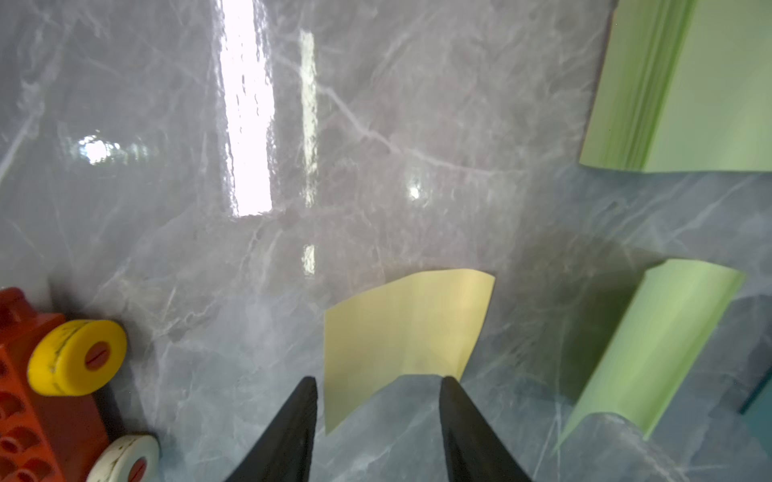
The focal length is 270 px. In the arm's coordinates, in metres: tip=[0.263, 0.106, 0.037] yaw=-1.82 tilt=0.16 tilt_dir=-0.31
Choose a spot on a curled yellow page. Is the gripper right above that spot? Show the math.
Curled yellow page: at (405, 328)
Spot straight below the gripper: (379, 334)
Error right in the image ≈ 0.011 m
Error up in the image ≈ 0.004 m
Image right, in the arm's axes = (cos(yaw), sin(yaw)) = (cos(-1.82), sin(-1.82)) = (-0.247, -0.969)
Image up, in the arm's axes = (-sin(yaw), cos(yaw)) = (0.969, -0.247)
Move = error right × image right + error up × image up = 0.011 × (-0.247, -0.969) + 0.004 × (0.969, -0.247) = (0.001, -0.012) m
New position = tip + move = (0.263, 0.106) + (0.001, -0.012) = (0.264, 0.094) m
Length of the move = √(0.001² + (-0.012)²) = 0.012 m
Lined up (within 0.02 m)? 0.012 < 0.02, so yes
